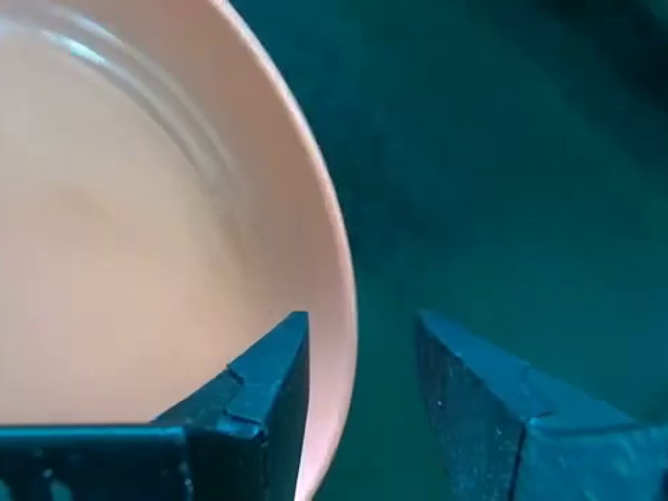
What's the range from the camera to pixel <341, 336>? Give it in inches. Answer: about 5.0 inches
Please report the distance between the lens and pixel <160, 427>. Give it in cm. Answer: about 3.5 centimetres
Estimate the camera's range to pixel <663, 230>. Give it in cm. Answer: about 14.8 centimetres
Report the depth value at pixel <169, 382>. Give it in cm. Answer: about 16.7 centimetres
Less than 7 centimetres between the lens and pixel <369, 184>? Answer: no
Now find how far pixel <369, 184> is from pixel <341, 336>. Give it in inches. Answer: about 2.1 inches
